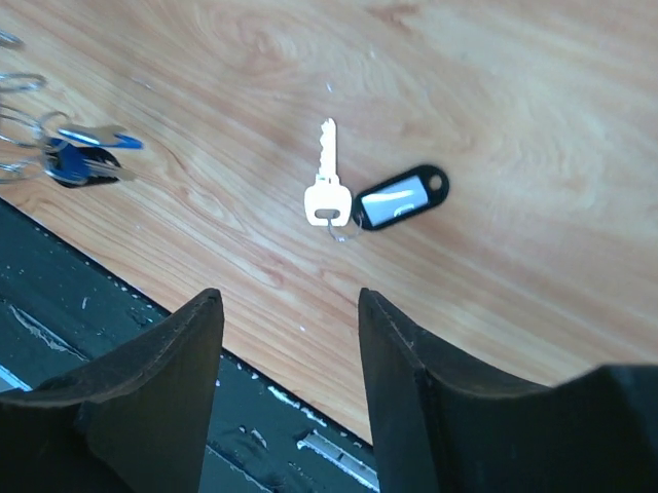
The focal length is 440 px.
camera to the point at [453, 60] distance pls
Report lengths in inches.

Approximately 8.0 in.

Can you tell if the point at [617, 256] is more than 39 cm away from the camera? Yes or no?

No.

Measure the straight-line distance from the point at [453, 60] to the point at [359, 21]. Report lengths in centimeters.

They're about 4.8 cm apart.

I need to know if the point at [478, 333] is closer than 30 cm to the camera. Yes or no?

Yes.

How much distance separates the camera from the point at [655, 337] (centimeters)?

The depth is 20.6 cm.

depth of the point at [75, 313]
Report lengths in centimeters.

Somewhere near 28.6 cm.

